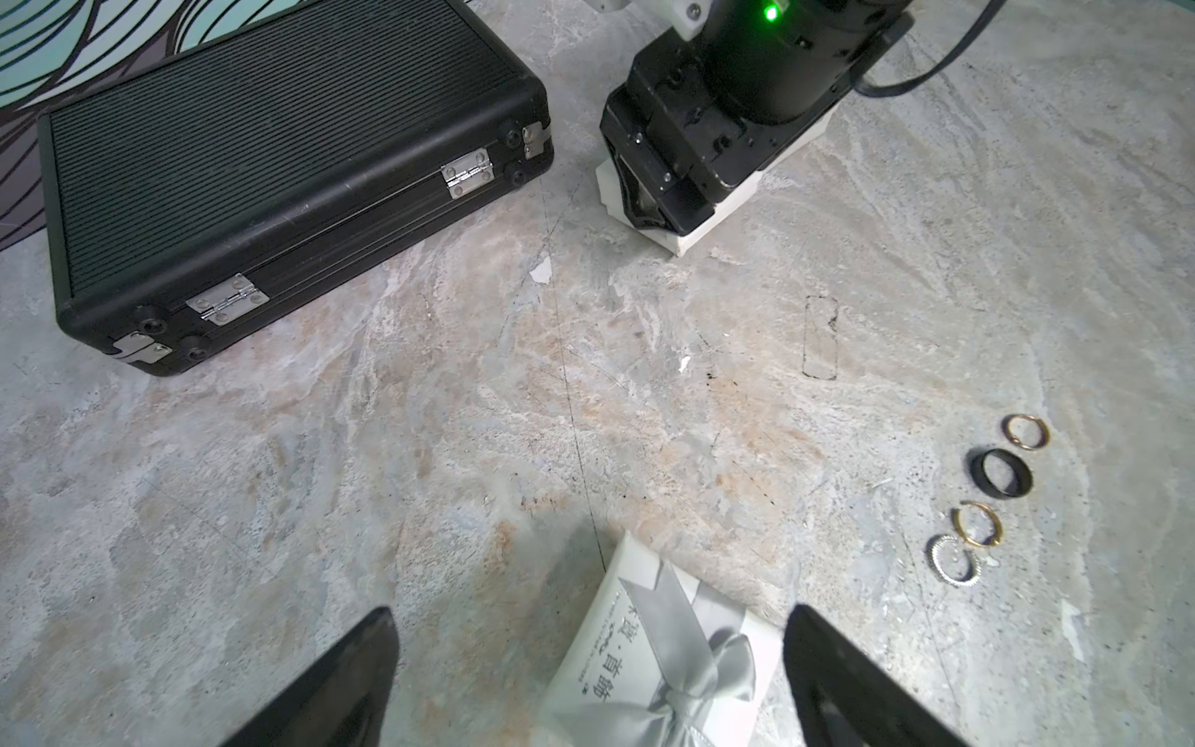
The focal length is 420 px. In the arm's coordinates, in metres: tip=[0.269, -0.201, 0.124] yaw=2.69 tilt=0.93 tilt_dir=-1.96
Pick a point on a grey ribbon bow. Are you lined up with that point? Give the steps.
Grey ribbon bow: at (707, 670)
Going straight down, the gripper lands at: (607, 610)
Error right in the image ≈ 0.036 m
Error up in the image ≈ -0.018 m
Image right, in the arm's axes = (cos(yaw), sin(yaw)) = (cos(2.69), sin(2.69)) = (-0.900, 0.436)
Image up, in the arm's axes = (-sin(yaw), cos(yaw)) = (-0.436, -0.900)
Move = error right · image right + error up · image up = 0.036 · (-0.900, 0.436) + (-0.018) · (-0.436, -0.900) = (-0.025, 0.032) m
New position = tip + move = (0.269, -0.201) + (-0.025, 0.032) = (0.244, -0.169) m
Length of the move = √((-0.025)² + 0.032²) = 0.041 m
Lined up (within 0.02 m)? 0.041 ≥ 0.02, so no
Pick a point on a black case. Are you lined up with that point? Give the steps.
Black case: at (259, 167)
Going straight down, the gripper lands at: (607, 610)
Error right in the image ≈ -0.205 m
Error up in the image ≈ 0.224 m
Image right, in the arm's axes = (cos(yaw), sin(yaw)) = (cos(2.69), sin(2.69)) = (-0.900, 0.436)
Image up, in the arm's axes = (-sin(yaw), cos(yaw)) = (-0.436, -0.900)
Move = error right · image right + error up · image up = -0.205 · (-0.900, 0.436) + 0.224 · (-0.436, -0.900) = (0.087, -0.291) m
New position = tip + move = (0.269, -0.201) + (0.087, -0.291) = (0.356, -0.492) m
Length of the move = √(0.087² + (-0.291)²) = 0.304 m
Lined up (within 0.02 m)? 0.304 ≥ 0.02, so no
